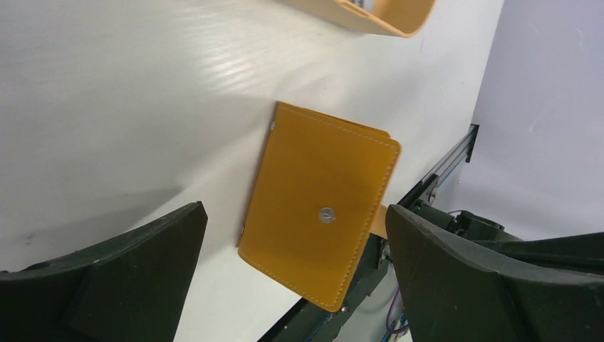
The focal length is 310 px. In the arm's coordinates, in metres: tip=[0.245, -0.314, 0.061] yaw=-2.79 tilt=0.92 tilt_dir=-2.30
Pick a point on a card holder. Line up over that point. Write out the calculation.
Card holder: pixel (330, 157)
Where the gripper would land: (226, 171)
Offset right in the image ≈ 0.040 m
Offset up in the image ≈ 0.010 m
Image right, in the arm's axes = (cos(yaw), sin(yaw)) = (cos(-2.79), sin(-2.79)) = (-0.939, -0.344)
Image up, in the arm's axes = (-sin(yaw), cos(yaw)) = (0.344, -0.939)
Move = offset right × image right + offset up × image up = 0.040 × (-0.939, -0.344) + 0.010 × (0.344, -0.939) = (-0.034, -0.023) m
New position = tip + move = (0.245, -0.314) + (-0.034, -0.023) = (0.211, -0.337) m
Distance to move = √((-0.034)² + (-0.023)²) = 0.041 m
Lined up already (within 0.02 m)? 0.041 ≥ 0.02, so no
